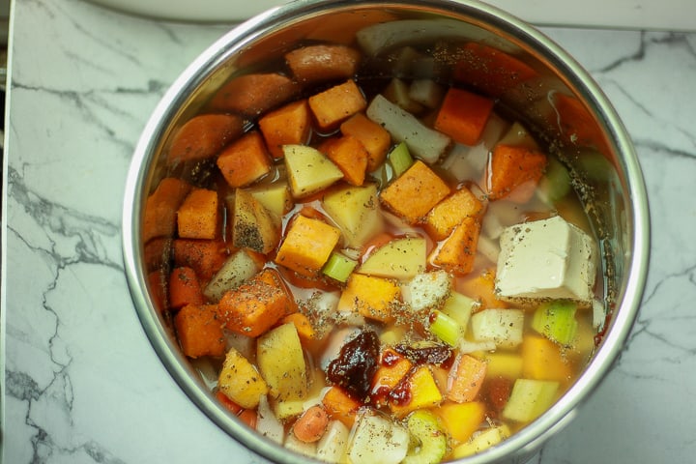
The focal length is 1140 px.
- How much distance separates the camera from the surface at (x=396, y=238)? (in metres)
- Roughly 0.507 m.
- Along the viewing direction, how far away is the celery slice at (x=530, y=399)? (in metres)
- 0.480 m from the camera.
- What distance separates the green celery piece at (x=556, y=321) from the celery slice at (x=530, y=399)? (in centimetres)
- approx 3.5 cm
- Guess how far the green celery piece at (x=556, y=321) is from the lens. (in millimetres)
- Depth: 486 mm.
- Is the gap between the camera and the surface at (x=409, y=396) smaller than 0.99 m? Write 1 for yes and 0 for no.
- 1
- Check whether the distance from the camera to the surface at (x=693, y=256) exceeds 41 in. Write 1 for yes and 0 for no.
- 0
